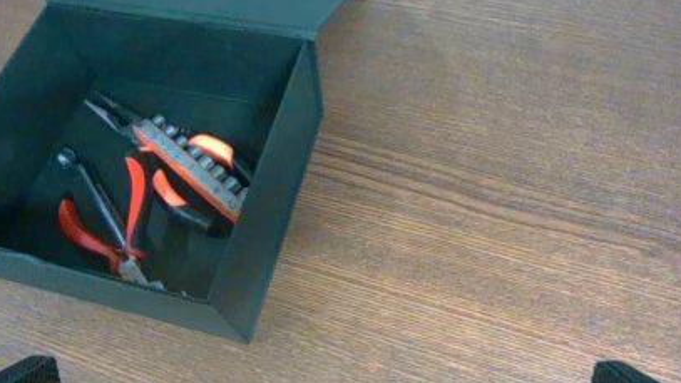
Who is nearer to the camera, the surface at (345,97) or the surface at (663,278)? The surface at (663,278).
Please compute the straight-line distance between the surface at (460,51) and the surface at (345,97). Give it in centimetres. 10.3 centimetres.
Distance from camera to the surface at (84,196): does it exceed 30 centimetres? Yes.
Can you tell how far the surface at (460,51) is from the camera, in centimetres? 44.1 centimetres.
